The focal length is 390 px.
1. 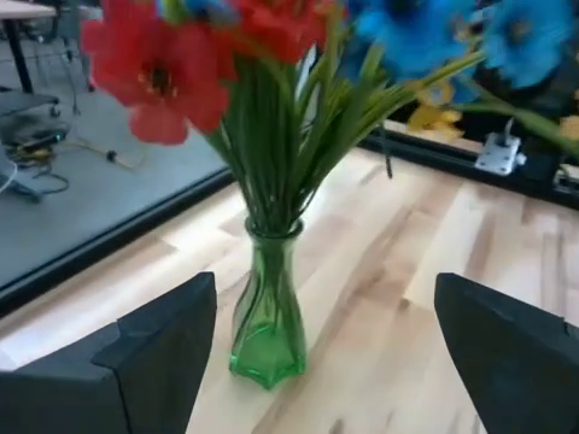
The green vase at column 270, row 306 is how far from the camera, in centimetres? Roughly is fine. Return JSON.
{"value_cm": 27}
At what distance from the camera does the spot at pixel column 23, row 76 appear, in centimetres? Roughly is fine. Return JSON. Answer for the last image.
{"value_cm": 307}
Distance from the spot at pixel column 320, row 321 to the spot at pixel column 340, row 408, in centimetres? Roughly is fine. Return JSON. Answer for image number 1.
{"value_cm": 8}
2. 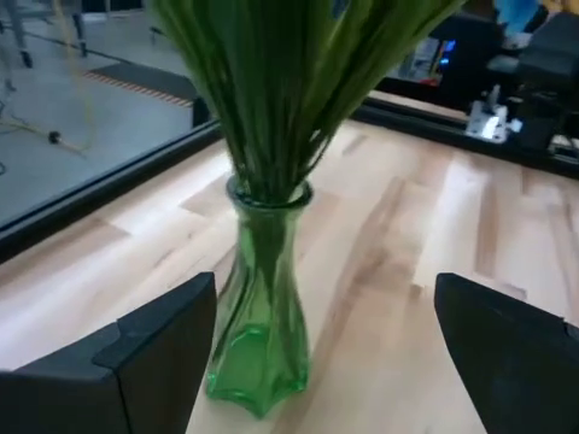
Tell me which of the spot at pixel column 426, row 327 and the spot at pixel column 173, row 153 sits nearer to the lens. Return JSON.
{"value": "spot at pixel column 426, row 327"}
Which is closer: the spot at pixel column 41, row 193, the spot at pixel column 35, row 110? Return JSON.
{"value": "spot at pixel column 41, row 193"}
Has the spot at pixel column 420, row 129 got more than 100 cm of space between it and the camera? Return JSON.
{"value": false}
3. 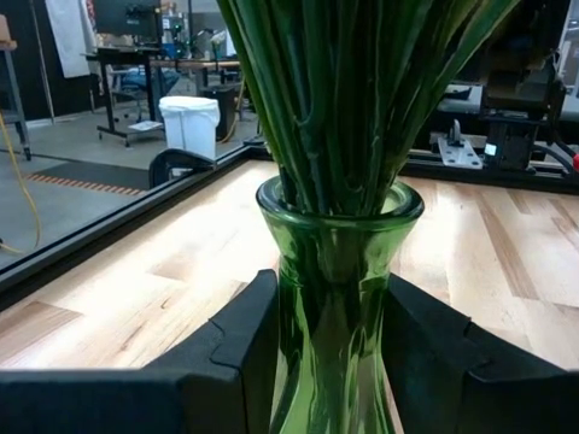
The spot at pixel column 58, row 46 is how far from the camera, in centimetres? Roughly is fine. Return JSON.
{"value_cm": 361}
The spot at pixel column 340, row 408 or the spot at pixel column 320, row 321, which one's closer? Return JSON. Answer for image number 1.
{"value": "spot at pixel column 340, row 408"}
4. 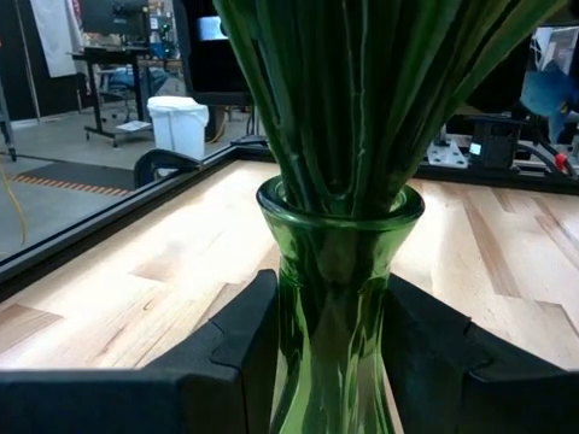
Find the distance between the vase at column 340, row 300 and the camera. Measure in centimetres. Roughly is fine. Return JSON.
{"value_cm": 8}
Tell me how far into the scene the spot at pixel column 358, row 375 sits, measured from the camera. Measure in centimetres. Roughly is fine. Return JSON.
{"value_cm": 9}
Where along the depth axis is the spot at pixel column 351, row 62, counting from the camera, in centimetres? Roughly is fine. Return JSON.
{"value_cm": 7}
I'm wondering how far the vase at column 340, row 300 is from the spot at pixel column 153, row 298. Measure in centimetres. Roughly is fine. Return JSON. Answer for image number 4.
{"value_cm": 17}
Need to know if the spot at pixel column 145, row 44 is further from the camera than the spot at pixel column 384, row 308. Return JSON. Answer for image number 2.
{"value": true}
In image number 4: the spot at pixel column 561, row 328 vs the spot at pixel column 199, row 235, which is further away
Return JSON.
{"value": "spot at pixel column 199, row 235"}
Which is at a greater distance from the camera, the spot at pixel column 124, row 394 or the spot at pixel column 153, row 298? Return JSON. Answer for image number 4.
{"value": "spot at pixel column 153, row 298"}
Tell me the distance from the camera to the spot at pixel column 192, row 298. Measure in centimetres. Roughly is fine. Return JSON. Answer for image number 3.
{"value_cm": 23}
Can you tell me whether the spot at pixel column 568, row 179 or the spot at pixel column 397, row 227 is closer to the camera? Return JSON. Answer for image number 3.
{"value": "spot at pixel column 397, row 227"}
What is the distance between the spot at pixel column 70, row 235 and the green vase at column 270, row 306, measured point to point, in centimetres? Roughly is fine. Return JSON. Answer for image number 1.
{"value_cm": 187}
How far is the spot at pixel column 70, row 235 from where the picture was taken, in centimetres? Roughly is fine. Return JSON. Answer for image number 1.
{"value_cm": 183}
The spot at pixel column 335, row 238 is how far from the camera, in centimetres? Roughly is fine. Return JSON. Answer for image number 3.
{"value_cm": 8}
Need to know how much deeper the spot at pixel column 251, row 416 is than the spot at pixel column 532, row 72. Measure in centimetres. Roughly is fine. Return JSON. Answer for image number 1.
{"value_cm": 13}
